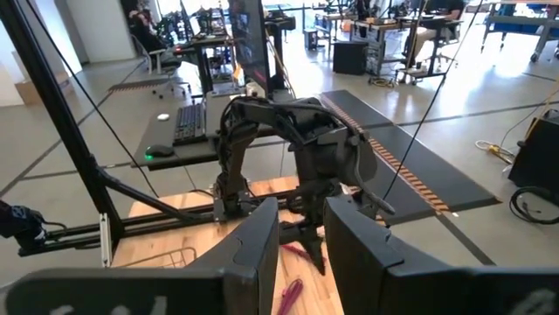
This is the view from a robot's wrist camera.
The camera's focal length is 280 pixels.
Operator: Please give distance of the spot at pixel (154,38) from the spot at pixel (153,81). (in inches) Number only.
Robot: 34.0
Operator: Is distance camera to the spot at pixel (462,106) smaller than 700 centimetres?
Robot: yes
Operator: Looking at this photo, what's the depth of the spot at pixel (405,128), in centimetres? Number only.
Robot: 335.3
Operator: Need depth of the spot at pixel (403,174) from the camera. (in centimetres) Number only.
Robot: 253.9
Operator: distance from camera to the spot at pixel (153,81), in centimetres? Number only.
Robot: 516.9
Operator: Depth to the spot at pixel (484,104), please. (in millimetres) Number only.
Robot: 3741
